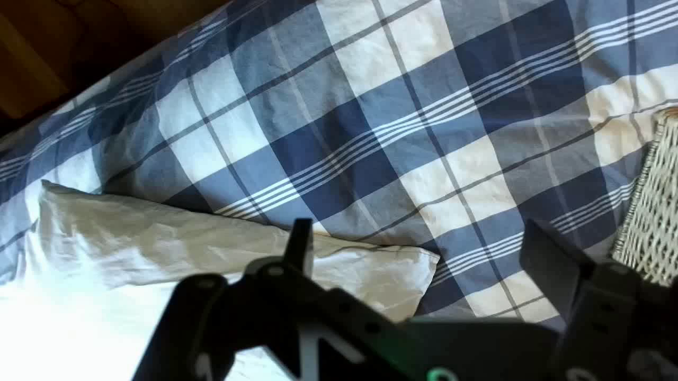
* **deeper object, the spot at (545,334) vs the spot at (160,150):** the spot at (160,150)
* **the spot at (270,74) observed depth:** 23 inches
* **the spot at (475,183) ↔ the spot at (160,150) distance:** 21 inches
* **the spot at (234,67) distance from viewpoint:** 23 inches
